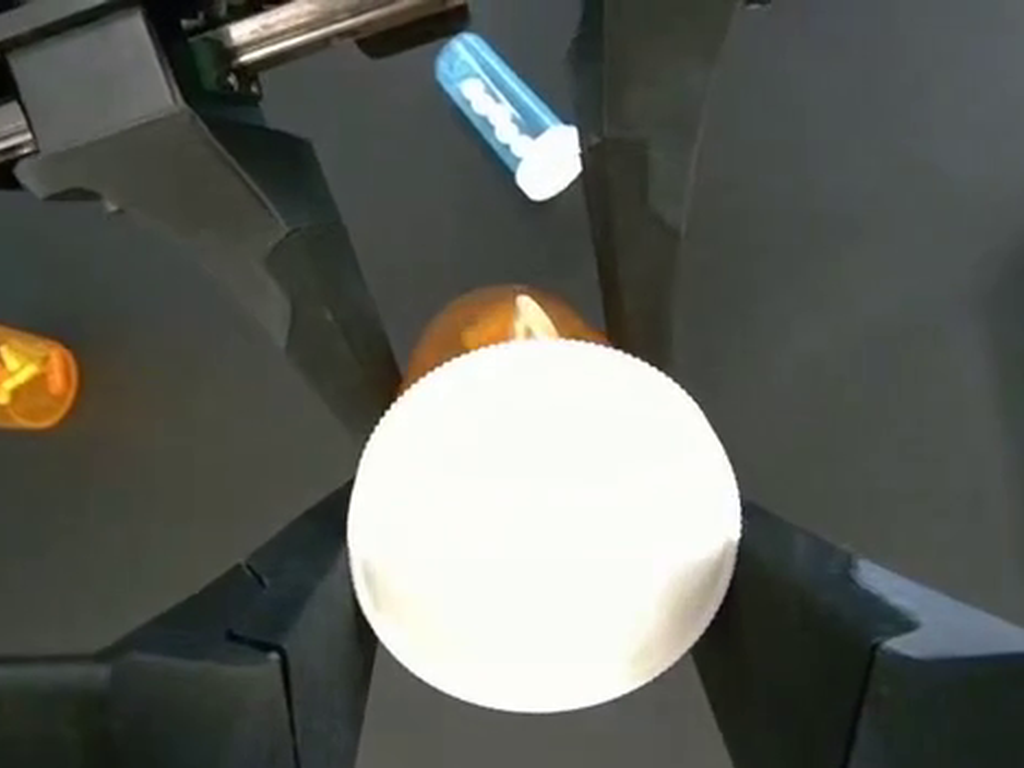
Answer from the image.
is a 50 millimetres opening between the fingers too small for the blue bottle?
nope
in the photo, does the white cap at (544, 520) have to go down or up to get to the blue bottle?
up
From the camera's point of view, does the white cap at (544, 520) need to move closer or farther to get to the blue bottle?
farther
